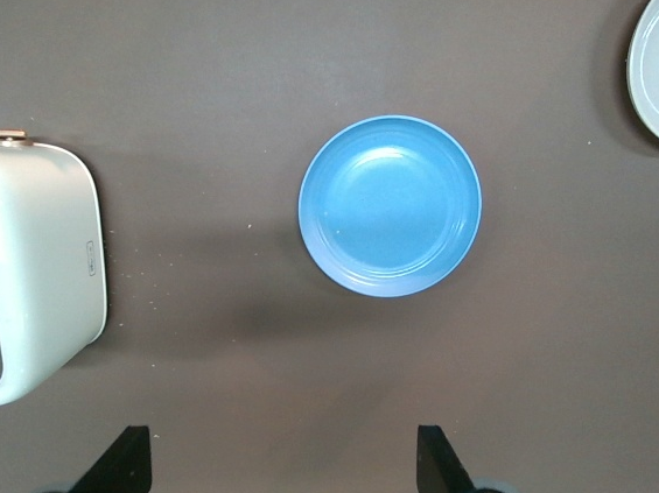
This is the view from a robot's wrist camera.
1. If the white toaster were pushed to the left in the image, would it end up nearer the photo's centre?
A) no
B) yes
A
2. Going by the picture, should the white toaster be shifted right or left to make it less off-centre?
A) right
B) left
A
